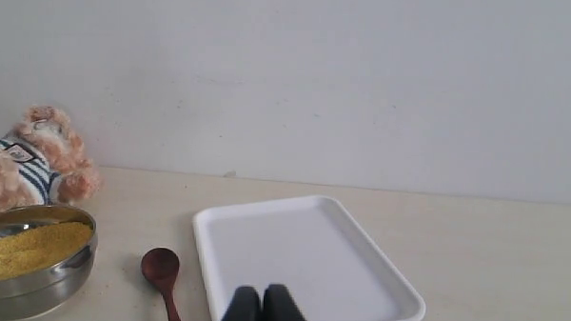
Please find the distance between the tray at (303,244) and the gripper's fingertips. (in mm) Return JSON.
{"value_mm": 443}

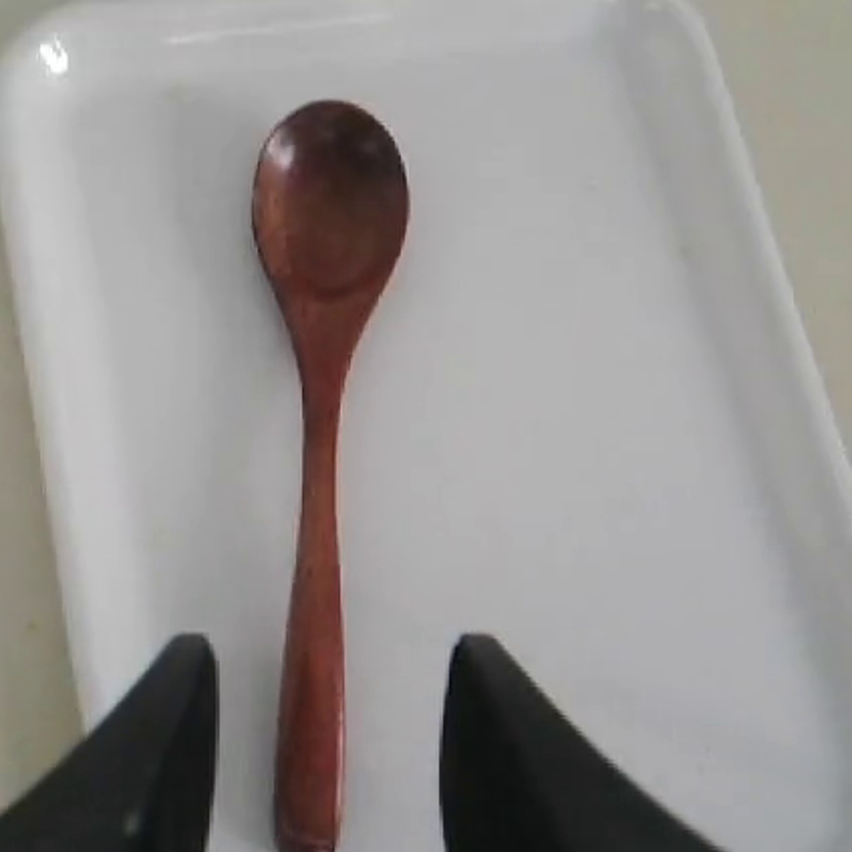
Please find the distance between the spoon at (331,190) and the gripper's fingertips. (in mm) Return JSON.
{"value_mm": 166}

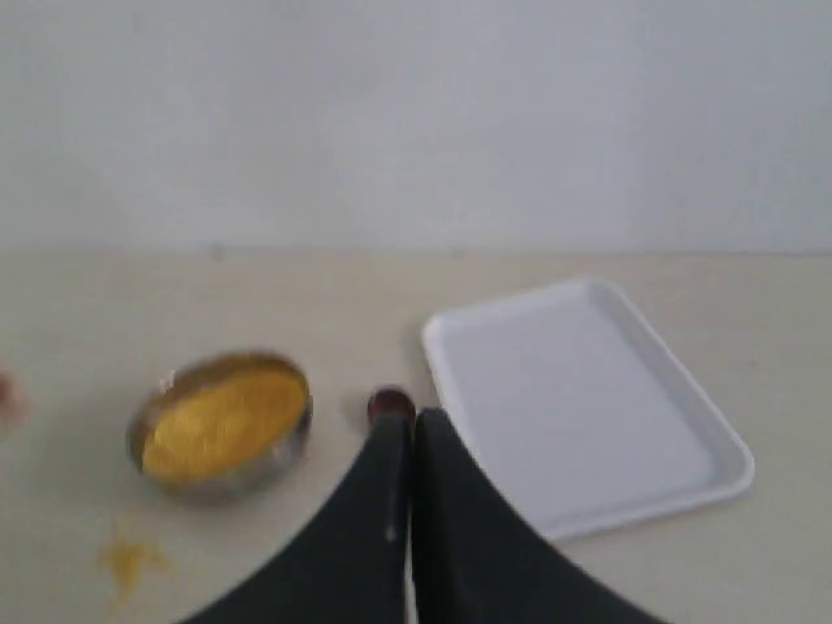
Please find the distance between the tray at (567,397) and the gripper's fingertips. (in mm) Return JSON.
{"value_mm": 441}

